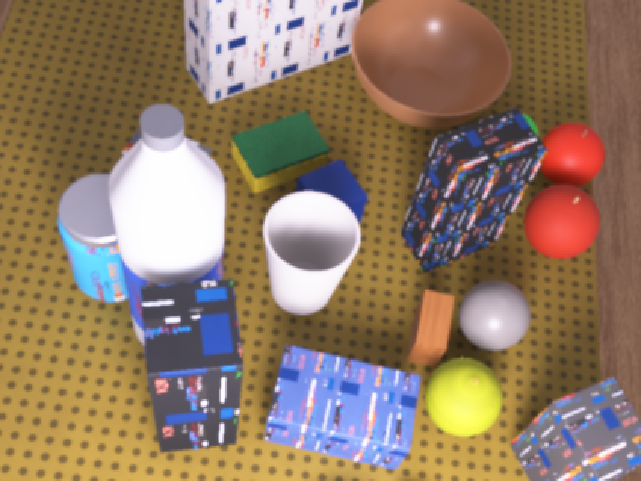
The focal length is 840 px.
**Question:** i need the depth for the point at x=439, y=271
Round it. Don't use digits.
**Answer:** Thirty-six inches

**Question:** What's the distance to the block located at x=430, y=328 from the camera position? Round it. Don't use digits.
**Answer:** Thirty-three inches

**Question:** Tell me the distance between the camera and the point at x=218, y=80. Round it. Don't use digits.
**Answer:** Thirty-eight inches

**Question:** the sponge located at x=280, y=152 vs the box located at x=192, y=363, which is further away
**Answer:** The sponge

